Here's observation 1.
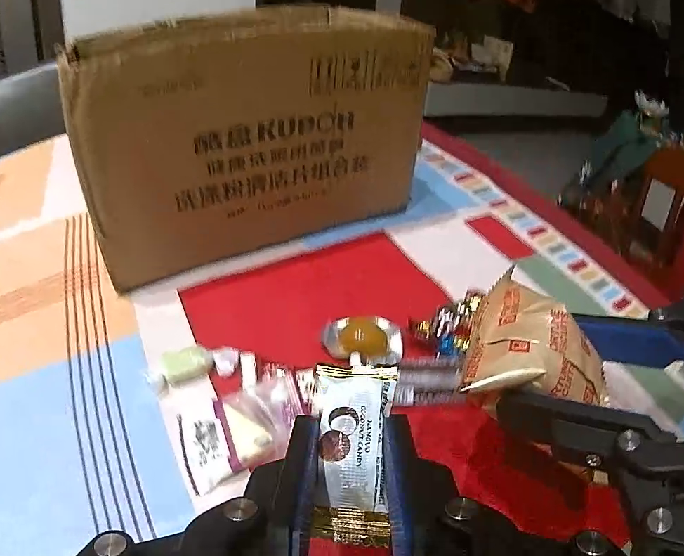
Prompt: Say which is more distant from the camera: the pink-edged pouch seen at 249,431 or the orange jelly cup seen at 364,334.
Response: The orange jelly cup

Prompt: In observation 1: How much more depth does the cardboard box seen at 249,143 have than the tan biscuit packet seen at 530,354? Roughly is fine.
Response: Roughly 12cm

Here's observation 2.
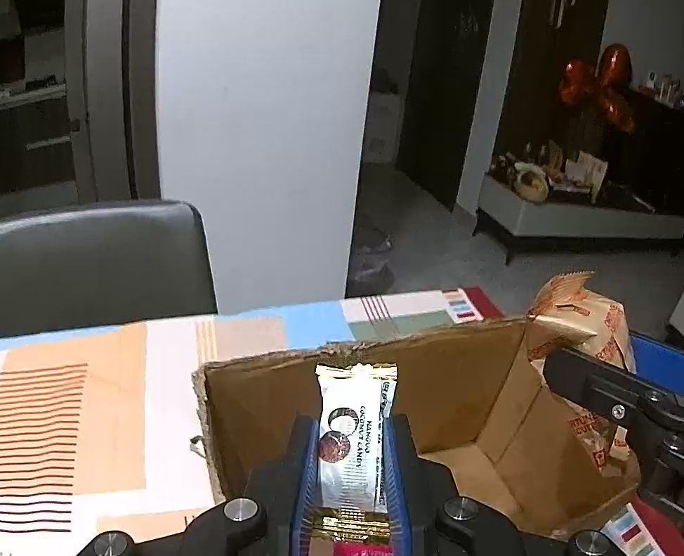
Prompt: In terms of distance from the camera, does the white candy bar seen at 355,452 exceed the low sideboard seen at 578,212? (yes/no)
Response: No

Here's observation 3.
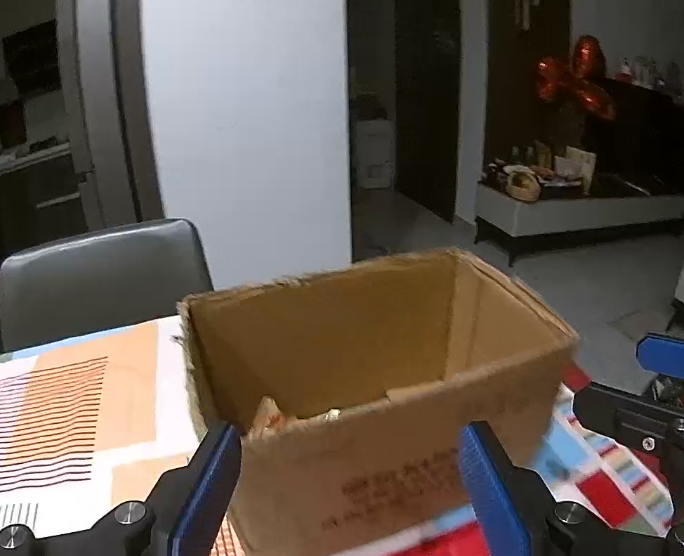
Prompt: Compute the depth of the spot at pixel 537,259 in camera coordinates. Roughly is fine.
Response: Roughly 238cm

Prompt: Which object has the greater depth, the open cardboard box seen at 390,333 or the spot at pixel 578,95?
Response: The spot at pixel 578,95

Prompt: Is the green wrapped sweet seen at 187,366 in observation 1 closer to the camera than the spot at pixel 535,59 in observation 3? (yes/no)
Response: Yes

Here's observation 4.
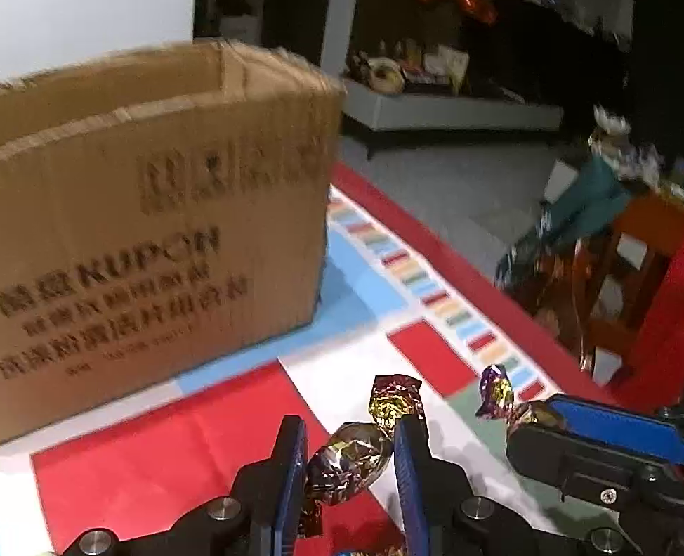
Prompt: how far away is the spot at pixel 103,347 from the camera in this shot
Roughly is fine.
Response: Roughly 18cm

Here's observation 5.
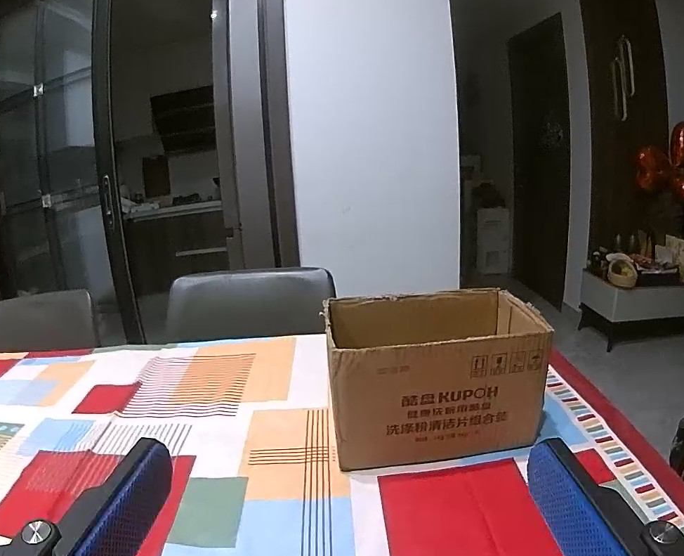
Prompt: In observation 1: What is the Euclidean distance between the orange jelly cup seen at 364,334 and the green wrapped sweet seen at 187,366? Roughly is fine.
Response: Roughly 10cm

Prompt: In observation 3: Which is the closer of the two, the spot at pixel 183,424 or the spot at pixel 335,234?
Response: The spot at pixel 183,424

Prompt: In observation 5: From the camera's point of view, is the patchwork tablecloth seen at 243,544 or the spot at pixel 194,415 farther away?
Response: The spot at pixel 194,415

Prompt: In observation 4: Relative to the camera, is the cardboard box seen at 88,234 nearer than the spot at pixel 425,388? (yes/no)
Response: Yes

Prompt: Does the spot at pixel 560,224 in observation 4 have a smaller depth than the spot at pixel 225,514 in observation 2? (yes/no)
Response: No

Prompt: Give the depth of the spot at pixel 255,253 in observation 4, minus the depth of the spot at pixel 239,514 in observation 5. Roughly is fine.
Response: -18cm

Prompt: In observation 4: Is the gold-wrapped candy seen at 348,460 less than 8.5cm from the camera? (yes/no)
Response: No

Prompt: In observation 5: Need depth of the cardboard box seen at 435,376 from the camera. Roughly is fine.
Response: Roughly 41cm

